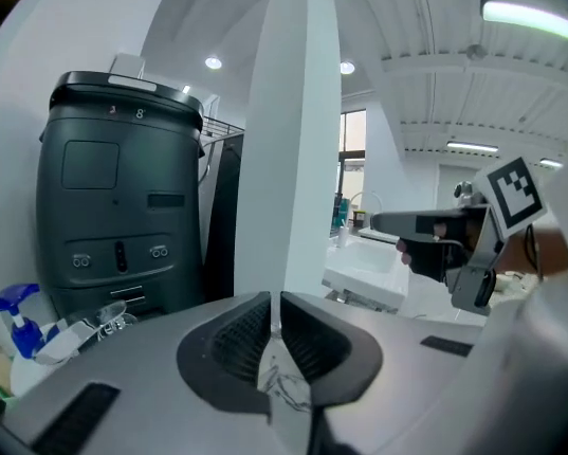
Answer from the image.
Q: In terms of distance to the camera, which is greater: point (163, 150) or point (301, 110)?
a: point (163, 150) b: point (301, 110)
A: a
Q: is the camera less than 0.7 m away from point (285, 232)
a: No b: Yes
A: b
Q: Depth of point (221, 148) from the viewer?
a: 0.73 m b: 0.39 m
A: a
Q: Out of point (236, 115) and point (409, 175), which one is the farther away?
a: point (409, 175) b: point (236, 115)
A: b
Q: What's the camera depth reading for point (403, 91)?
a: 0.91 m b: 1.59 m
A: b
